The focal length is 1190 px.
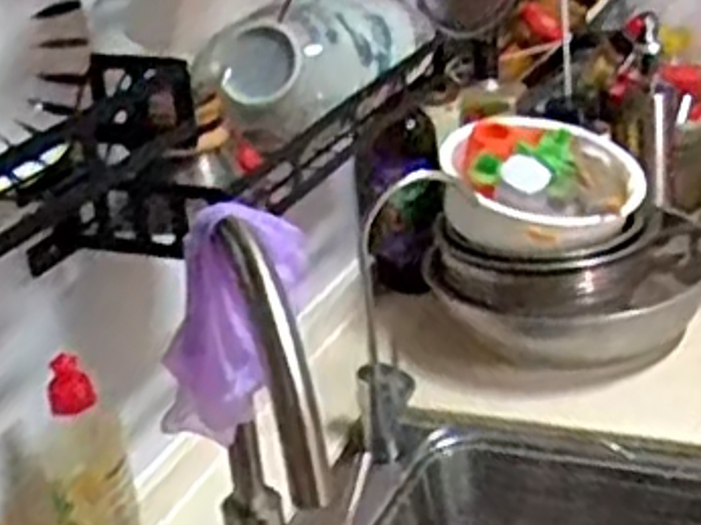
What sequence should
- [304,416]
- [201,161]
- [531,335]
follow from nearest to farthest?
[304,416] → [201,161] → [531,335]

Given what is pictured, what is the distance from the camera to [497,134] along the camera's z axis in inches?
48.02

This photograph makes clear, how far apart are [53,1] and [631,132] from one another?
80.6 centimetres

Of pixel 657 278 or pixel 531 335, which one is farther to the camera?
pixel 657 278

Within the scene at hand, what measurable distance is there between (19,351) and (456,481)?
0.429m

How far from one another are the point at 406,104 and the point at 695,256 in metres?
0.361

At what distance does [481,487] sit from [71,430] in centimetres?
39.8

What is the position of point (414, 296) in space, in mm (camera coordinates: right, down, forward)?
(72, 38, 1333)

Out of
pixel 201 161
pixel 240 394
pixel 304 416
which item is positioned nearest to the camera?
pixel 304 416

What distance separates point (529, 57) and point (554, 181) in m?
0.278

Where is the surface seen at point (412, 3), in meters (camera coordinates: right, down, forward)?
(0.066, -0.276, 1.256)

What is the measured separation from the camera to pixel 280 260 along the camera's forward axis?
0.743m

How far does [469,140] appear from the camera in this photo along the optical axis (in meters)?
1.207

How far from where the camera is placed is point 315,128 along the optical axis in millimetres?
998

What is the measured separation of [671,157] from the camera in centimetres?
141.2

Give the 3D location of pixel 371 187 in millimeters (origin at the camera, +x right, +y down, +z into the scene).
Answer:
(25, -86, 1369)

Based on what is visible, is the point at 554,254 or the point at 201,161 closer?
the point at 201,161

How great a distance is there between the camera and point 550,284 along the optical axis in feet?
3.825

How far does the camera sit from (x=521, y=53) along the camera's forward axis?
139.0cm

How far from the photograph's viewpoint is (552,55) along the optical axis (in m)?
1.403

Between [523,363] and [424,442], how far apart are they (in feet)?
0.407

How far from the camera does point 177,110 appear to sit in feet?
2.576

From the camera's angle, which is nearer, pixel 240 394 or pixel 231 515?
pixel 240 394
